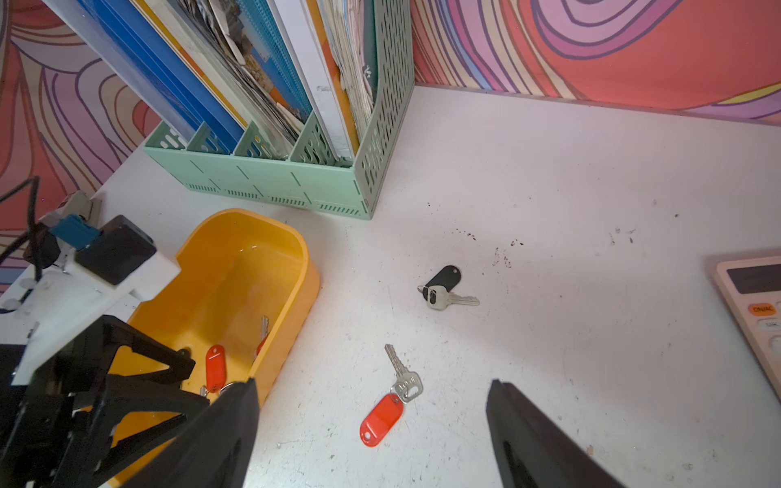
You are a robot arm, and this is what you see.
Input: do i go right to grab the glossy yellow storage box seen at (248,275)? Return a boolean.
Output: False
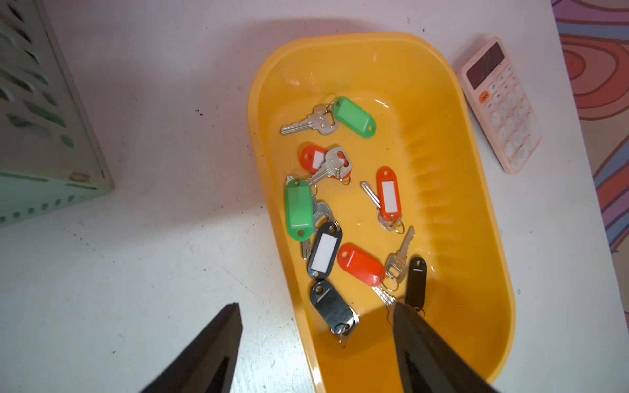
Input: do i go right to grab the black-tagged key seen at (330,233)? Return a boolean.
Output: True
